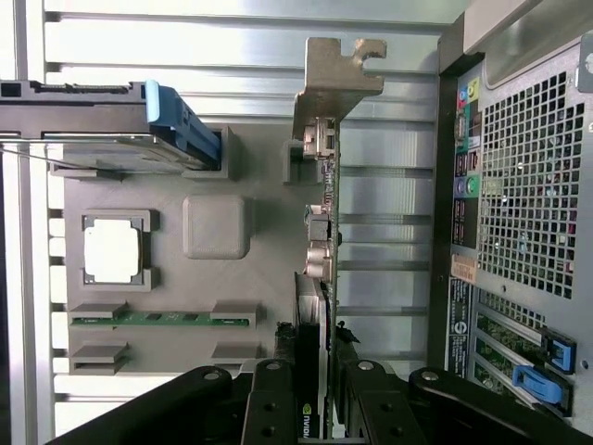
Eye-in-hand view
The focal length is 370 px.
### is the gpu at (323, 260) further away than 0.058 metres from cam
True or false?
True

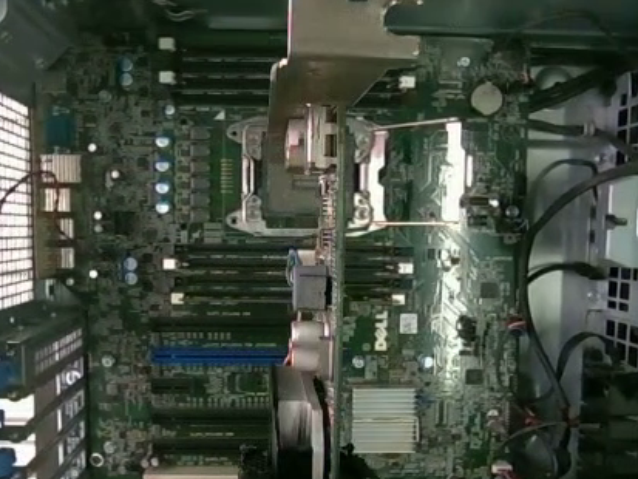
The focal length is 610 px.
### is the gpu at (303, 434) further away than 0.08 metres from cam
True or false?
True

